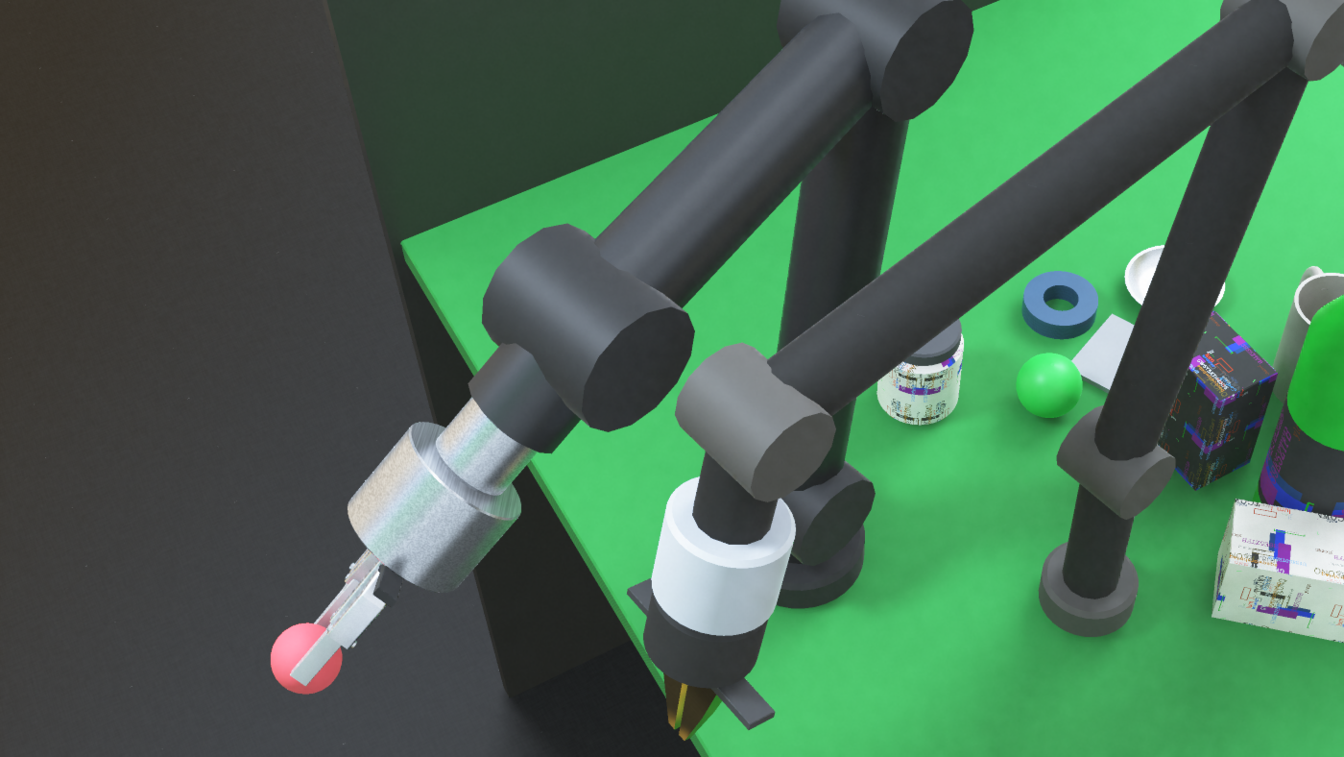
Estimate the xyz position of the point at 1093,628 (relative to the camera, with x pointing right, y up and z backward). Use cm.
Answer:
(33.4, -19.8, -140.9)

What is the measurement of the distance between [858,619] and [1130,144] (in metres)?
0.574

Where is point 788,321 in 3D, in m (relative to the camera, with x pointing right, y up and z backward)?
(0.084, 0.041, -1.274)

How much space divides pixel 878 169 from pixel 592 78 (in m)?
0.625

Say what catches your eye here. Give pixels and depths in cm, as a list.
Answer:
- ball (294, 652): 106.6 cm

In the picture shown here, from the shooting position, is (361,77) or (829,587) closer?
(829,587)

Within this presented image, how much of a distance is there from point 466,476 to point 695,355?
0.636 metres

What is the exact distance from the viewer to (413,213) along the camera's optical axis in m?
1.735

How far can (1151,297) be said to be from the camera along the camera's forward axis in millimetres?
1191

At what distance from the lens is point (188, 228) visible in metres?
3.064

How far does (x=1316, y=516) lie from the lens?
4.556 ft

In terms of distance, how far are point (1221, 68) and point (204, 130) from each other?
8.258 feet

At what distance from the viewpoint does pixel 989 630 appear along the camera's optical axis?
143.3cm

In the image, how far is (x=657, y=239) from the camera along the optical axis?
100.8 cm

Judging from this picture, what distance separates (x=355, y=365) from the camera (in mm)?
2842

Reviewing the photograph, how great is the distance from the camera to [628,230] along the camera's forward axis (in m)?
1.012

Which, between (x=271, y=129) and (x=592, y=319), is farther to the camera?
(x=271, y=129)

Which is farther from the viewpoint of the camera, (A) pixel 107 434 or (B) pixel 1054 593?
(A) pixel 107 434
